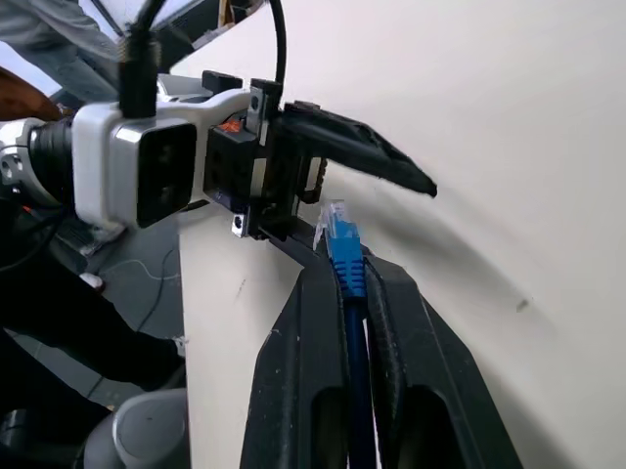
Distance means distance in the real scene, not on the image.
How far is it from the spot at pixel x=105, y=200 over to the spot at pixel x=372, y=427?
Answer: ~0.13 meters
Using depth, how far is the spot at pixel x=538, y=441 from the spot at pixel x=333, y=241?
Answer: ~0.10 meters
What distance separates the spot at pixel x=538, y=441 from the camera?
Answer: ~0.13 meters
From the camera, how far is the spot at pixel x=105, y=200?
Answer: ~0.14 meters
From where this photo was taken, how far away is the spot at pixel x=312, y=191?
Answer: ~0.20 meters
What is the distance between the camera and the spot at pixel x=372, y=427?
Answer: ~0.07 meters
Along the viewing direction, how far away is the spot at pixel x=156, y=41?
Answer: ~0.14 meters
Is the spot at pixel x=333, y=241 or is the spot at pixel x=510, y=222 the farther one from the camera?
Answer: The spot at pixel x=510, y=222
